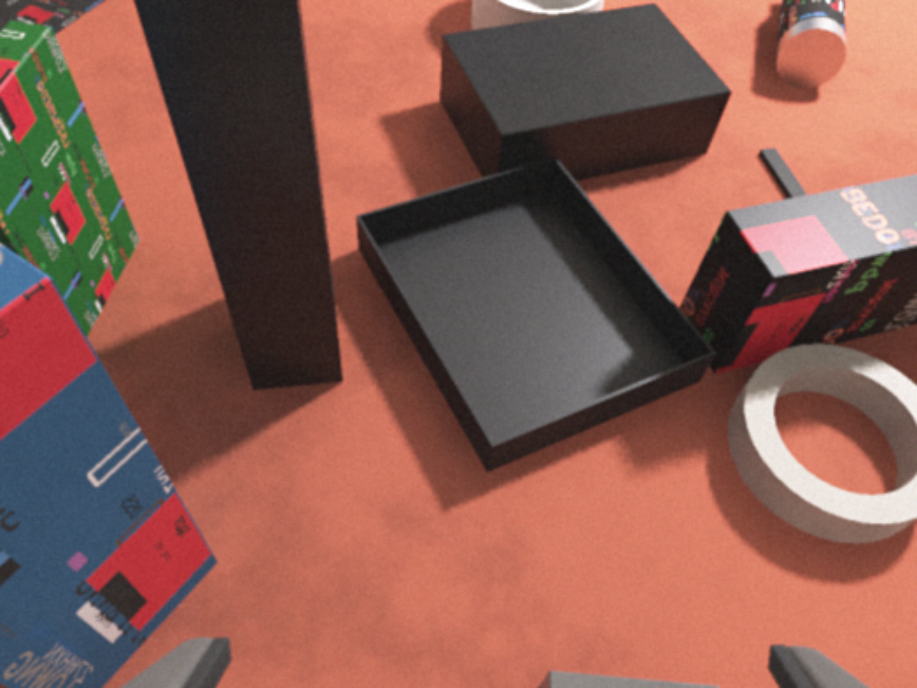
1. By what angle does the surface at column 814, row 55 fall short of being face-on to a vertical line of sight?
About 90 degrees.
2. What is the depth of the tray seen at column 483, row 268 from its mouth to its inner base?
About 25 millimeters.
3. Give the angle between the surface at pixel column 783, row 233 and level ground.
About 0 degrees.
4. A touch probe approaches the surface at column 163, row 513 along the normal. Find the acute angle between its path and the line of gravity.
About 90 degrees.
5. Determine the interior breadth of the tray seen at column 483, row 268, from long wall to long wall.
About 131 millimeters.
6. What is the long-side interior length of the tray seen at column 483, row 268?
About 165 millimeters.
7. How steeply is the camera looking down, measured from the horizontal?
About 53 degrees.
